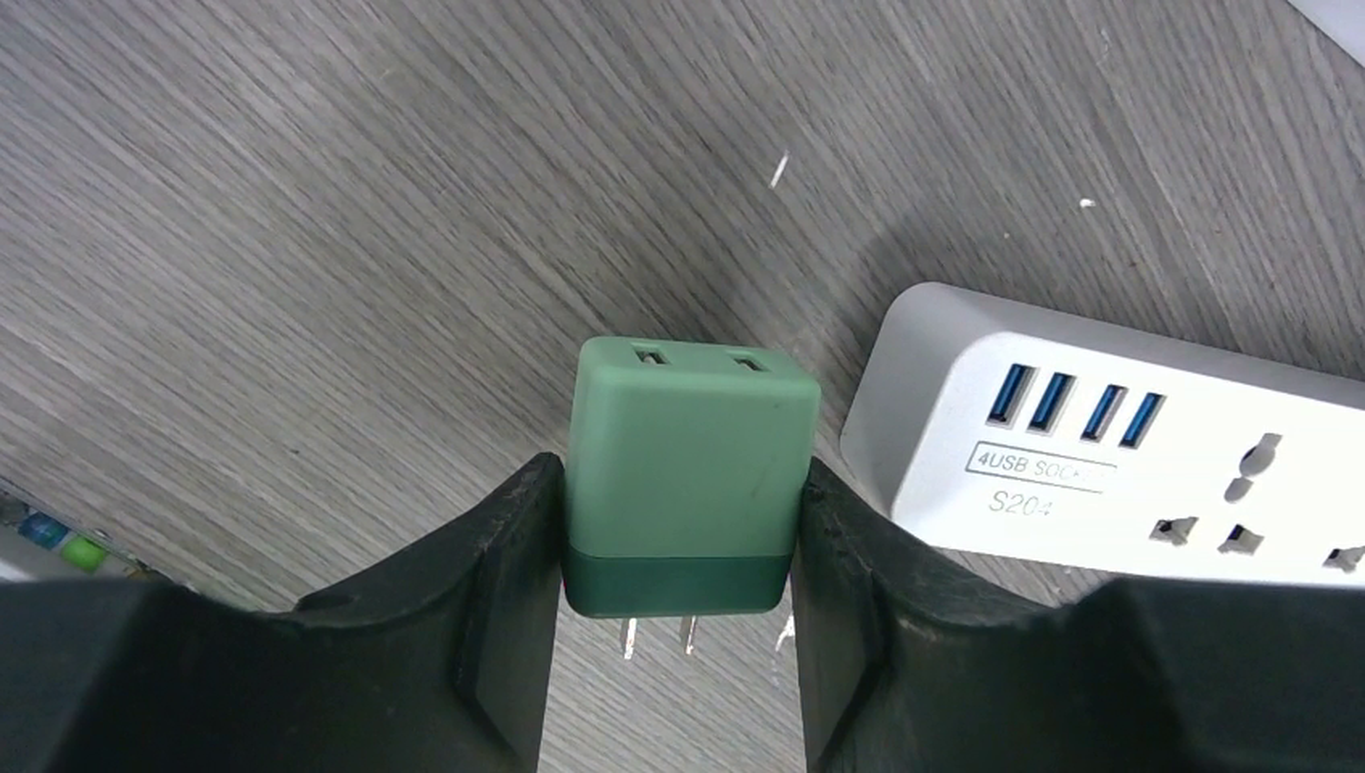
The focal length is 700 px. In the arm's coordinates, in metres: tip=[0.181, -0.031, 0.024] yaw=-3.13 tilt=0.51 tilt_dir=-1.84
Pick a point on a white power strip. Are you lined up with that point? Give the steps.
White power strip: at (1113, 485)
Going straight down, the gripper lands at: (670, 474)
Error right in the image ≈ 0.091 m
Error up in the image ≈ 0.000 m
Image right, in the arm's axes = (cos(yaw), sin(yaw)) = (cos(-3.13), sin(-3.13)) = (-1.000, -0.012)
Image up, in the arm's axes = (-sin(yaw), cos(yaw)) = (0.012, -1.000)
Move = error right × image right + error up × image up = 0.091 × (-1.000, -0.012) + 0.000 × (0.012, -1.000) = (-0.091, -0.001) m
New position = tip + move = (0.181, -0.031) + (-0.091, -0.001) = (0.090, -0.032) m
Distance to move = √((-0.091)² + (-0.001)²) = 0.091 m
Lined up (within 0.02 m)? 0.091 ≥ 0.02, so no
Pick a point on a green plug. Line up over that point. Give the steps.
Green plug: at (689, 437)
Going straight down, the gripper lands at: (670, 474)
Error right in the image ≈ -0.001 m
Error up in the image ≈ 0.023 m
Image right, in the arm's axes = (cos(yaw), sin(yaw)) = (cos(-3.13), sin(-3.13)) = (-1.000, -0.012)
Image up, in the arm's axes = (-sin(yaw), cos(yaw)) = (0.012, -1.000)
Move = error right × image right + error up × image up = -0.001 × (-1.000, -0.012) + 0.023 × (0.012, -1.000) = (0.001, -0.023) m
New position = tip + move = (0.181, -0.031) + (0.001, -0.023) = (0.182, -0.054) m
Distance to move = √(0.001² + (-0.023)²) = 0.023 m
Already lined up (within 0.02 m)? 0.023 ≥ 0.02, so no
